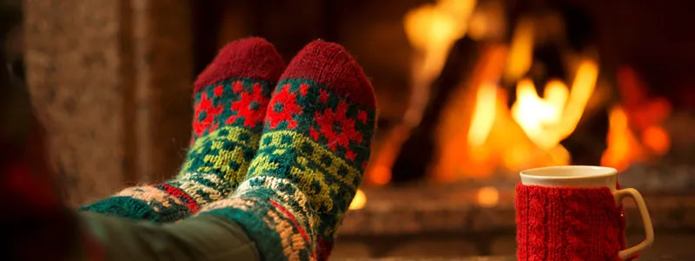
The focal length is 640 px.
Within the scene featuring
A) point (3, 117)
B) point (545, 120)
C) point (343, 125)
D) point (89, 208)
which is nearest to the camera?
point (3, 117)

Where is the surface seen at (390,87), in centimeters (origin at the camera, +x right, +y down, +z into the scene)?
(9, -9, 141)

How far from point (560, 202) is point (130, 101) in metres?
0.85

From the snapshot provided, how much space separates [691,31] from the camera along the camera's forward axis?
4.50 ft

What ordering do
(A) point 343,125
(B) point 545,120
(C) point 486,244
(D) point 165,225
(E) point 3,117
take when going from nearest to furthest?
(E) point 3,117 < (D) point 165,225 < (A) point 343,125 < (C) point 486,244 < (B) point 545,120

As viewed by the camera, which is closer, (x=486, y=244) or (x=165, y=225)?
(x=165, y=225)

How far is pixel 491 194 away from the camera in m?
1.22

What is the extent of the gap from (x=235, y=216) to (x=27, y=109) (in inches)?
8.2

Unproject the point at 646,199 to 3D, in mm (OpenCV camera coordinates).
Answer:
(536, 124, 1143)

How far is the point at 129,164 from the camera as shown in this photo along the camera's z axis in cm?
114

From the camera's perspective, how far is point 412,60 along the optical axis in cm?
140

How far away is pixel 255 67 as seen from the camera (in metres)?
0.85

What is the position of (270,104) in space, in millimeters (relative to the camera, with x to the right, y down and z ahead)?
(-93, -31, 774)

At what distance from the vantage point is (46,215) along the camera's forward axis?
281mm

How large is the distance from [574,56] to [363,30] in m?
0.45

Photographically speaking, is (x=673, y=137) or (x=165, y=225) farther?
(x=673, y=137)

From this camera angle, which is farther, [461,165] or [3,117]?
[461,165]

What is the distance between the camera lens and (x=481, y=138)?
54.4 inches

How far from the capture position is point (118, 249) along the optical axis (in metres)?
0.35

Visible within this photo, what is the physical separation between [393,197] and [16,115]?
38.9 inches

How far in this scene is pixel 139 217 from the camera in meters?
0.53

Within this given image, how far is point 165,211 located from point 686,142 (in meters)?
1.19

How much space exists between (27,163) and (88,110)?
3.03 feet
